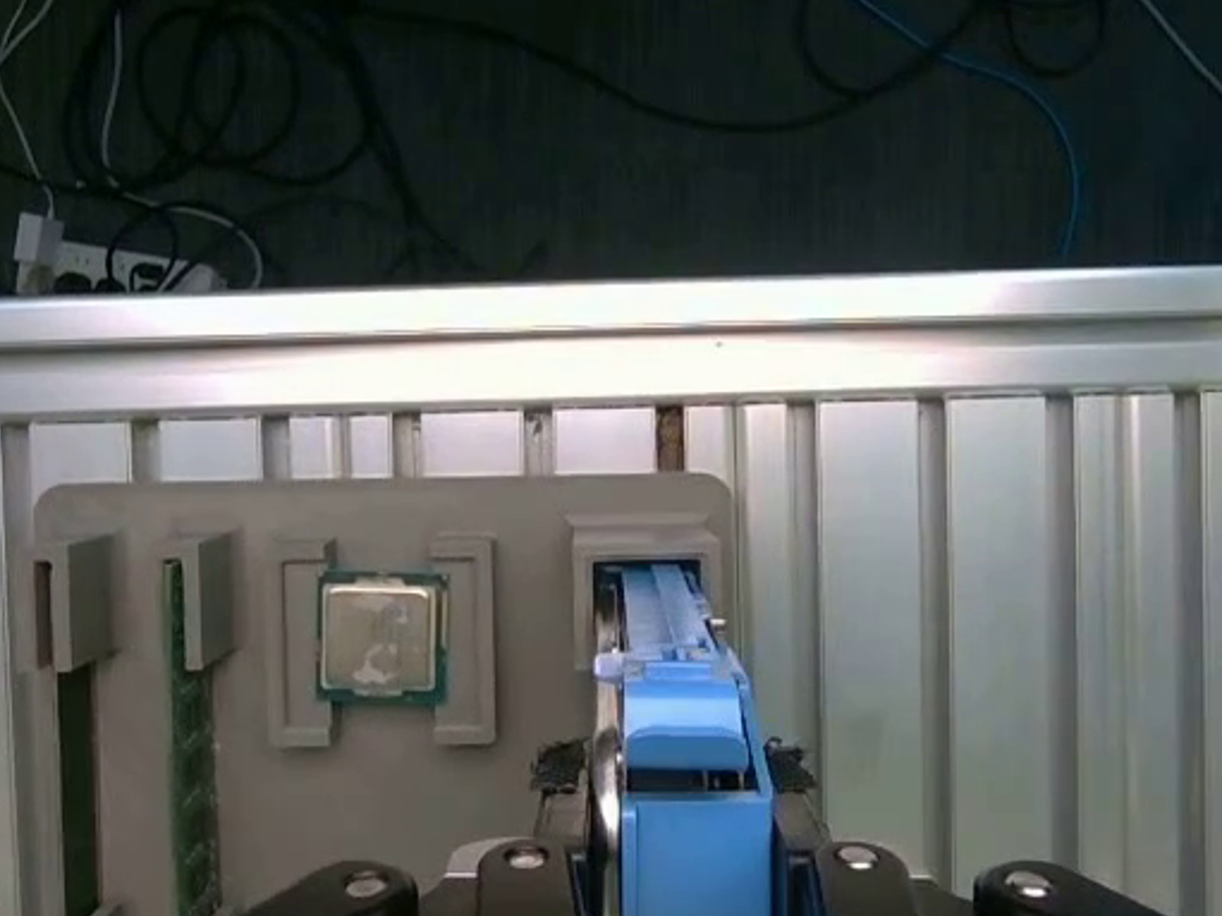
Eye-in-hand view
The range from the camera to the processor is 0.27m.
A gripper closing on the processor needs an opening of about 0.03m.
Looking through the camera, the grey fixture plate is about 0.28m away.
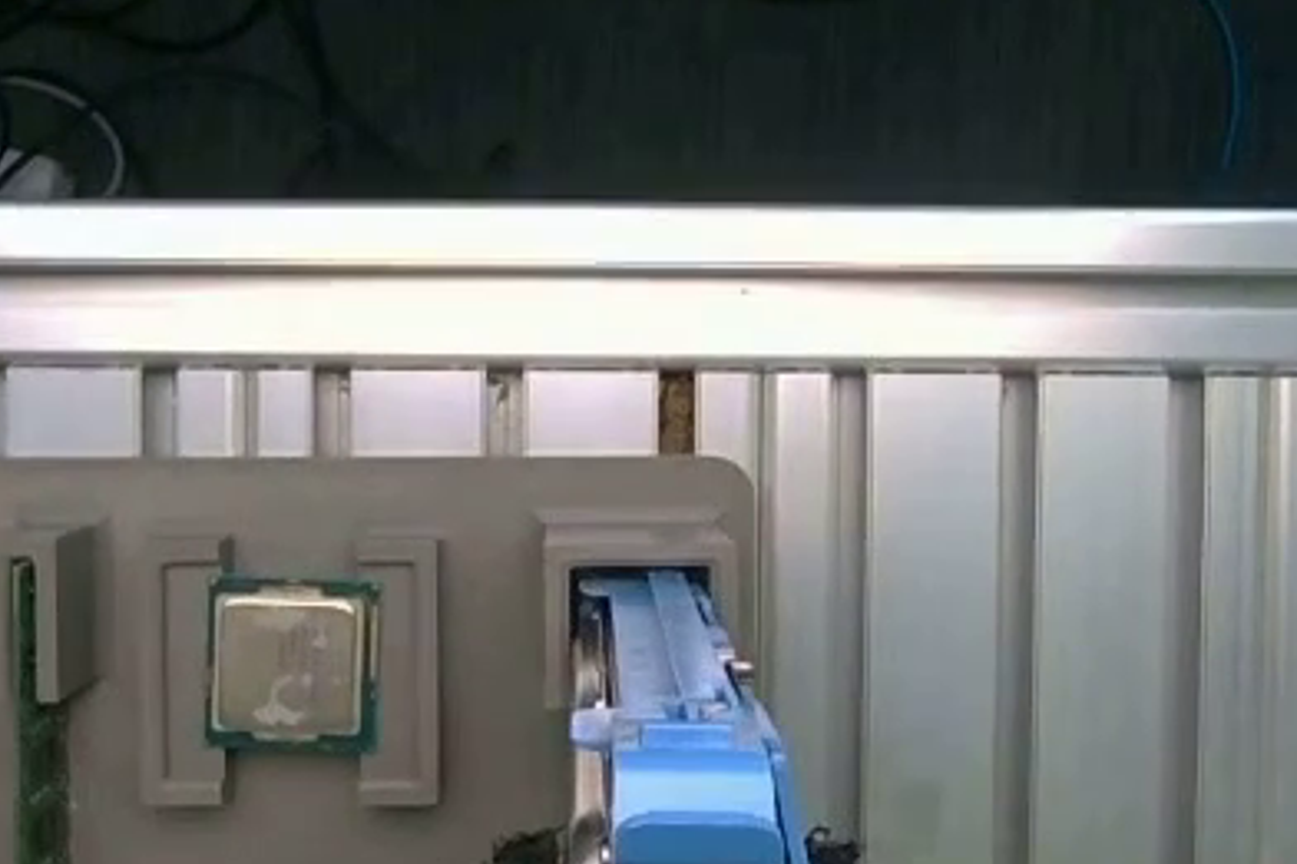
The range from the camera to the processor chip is 0.28m.
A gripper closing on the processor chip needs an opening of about 0.03m.
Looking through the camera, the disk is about 0.19m away.
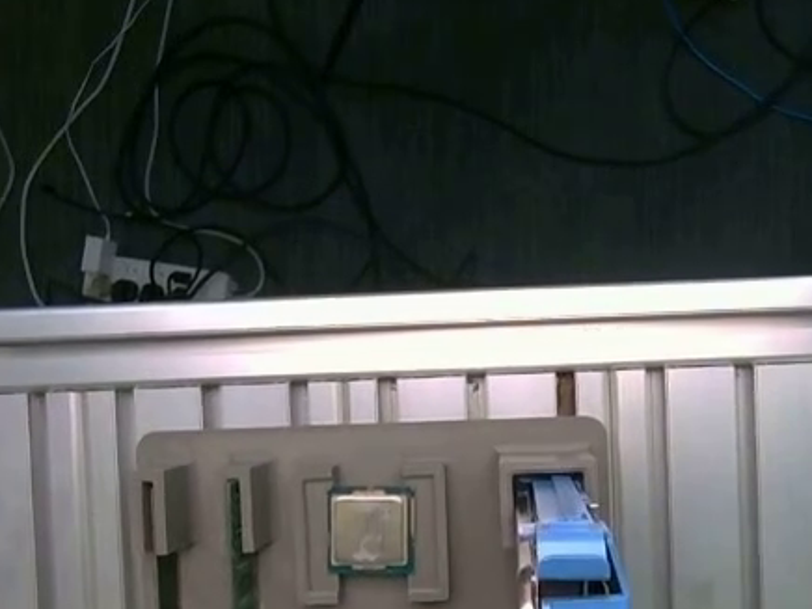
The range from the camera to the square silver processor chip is 0.31m.
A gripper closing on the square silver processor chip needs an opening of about 0.04m.
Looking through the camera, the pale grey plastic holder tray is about 0.32m away.
